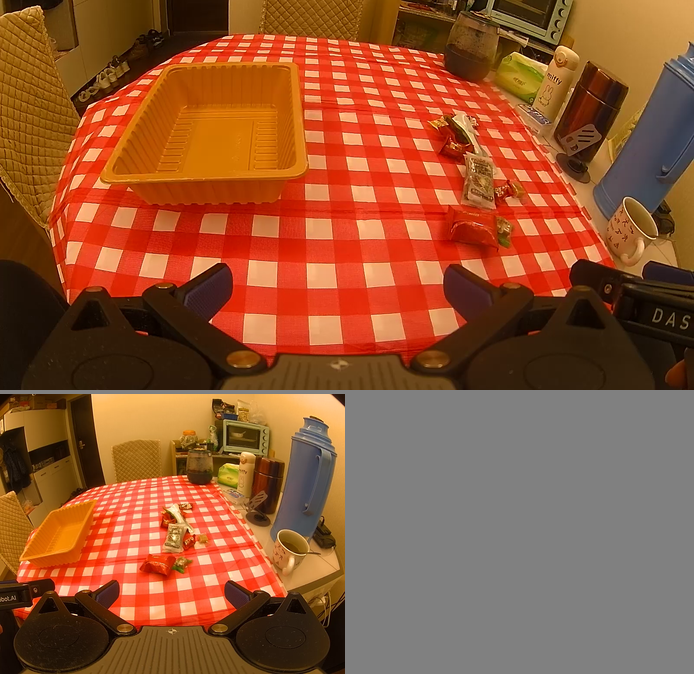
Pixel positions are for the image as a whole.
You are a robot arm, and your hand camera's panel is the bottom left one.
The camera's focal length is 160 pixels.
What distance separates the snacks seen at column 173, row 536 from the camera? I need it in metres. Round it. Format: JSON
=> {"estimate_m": 0.40}
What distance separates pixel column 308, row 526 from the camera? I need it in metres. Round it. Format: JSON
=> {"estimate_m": 0.29}
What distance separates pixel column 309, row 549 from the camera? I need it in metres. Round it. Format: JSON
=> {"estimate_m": 0.35}
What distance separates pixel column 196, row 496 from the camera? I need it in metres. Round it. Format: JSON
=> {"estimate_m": 0.62}
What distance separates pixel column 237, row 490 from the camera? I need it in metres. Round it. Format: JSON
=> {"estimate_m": 0.63}
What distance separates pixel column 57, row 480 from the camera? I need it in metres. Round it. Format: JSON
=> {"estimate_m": 2.15}
